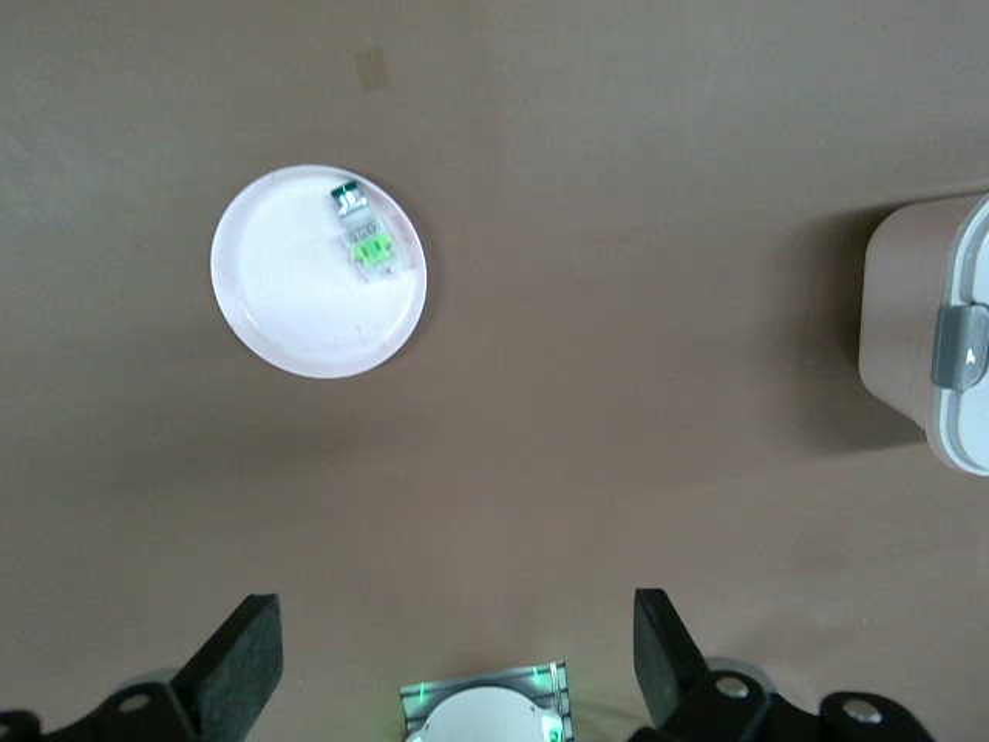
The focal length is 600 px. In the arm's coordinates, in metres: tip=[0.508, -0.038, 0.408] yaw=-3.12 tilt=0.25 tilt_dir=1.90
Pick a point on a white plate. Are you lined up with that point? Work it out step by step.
White plate: at (294, 294)
Spot straight below the gripper: (452, 300)
Error right in the picture ≈ -0.143 m
Error up in the picture ≈ 0.011 m
Picture right, in the arm's axes = (cos(yaw), sin(yaw)) = (cos(-3.12), sin(-3.12)) = (-1.000, -0.022)
Picture up, in the arm's axes = (-sin(yaw), cos(yaw)) = (0.022, -1.000)
Move = error right * picture right + error up * picture up = -0.143 * (-1.000, -0.022) + 0.011 * (0.022, -1.000) = (0.143, -0.008) m
New position = tip + move = (0.508, -0.038) + (0.143, -0.008) = (0.651, -0.046) m
Distance to move = sqrt(0.143^2 + (-0.008)^2) = 0.143 m
Lined up (within 0.02 m)? 0.143 >= 0.02, so no
